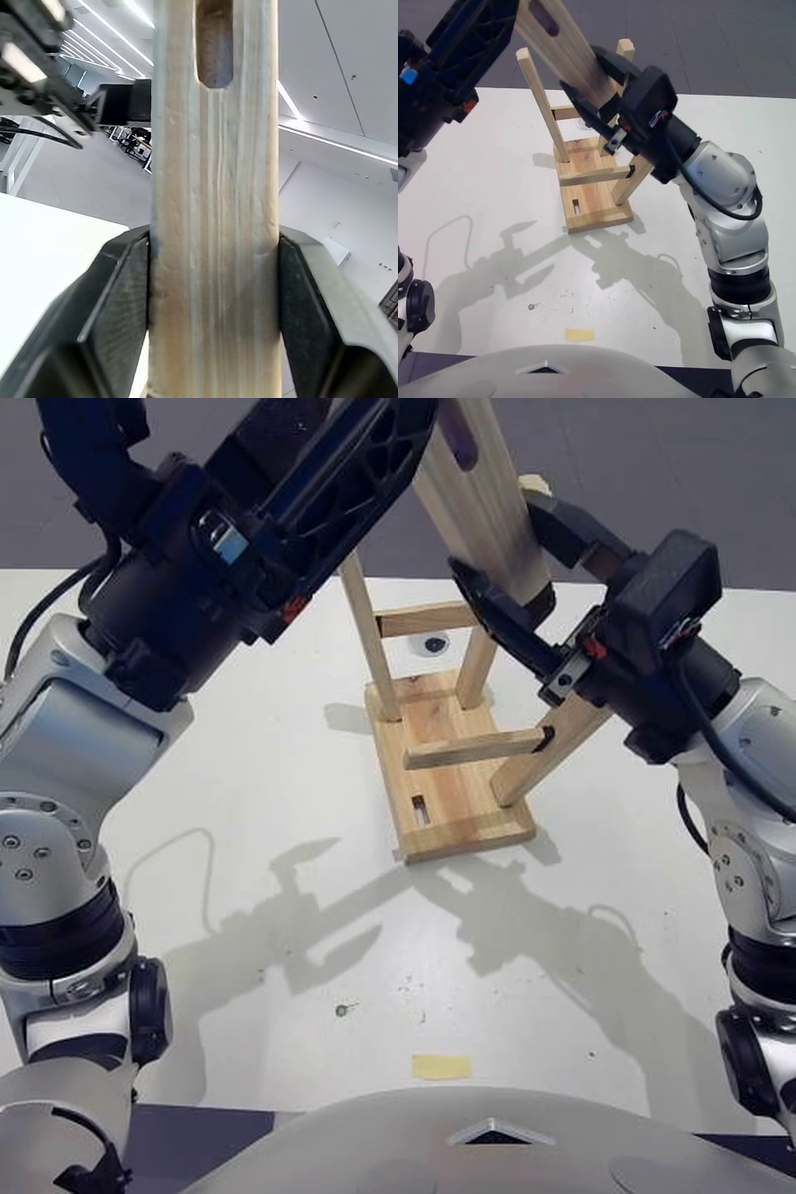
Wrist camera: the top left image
i need the depth for the spot at pixel <56, 68>
=> approx. 6.4 in
Please report the distance between the lens and the spot at pixel <257, 274>.
=> approx. 3.1 in
Not the pixel distance, the real one: how far is the spot at pixel <134, 241> from the slotted seat board at pixel <214, 166>?
=> approx. 1.4 in
Would you say the spot at pixel <162, 162> sits under 7 in away from the camera? (Y/N)
=> Y
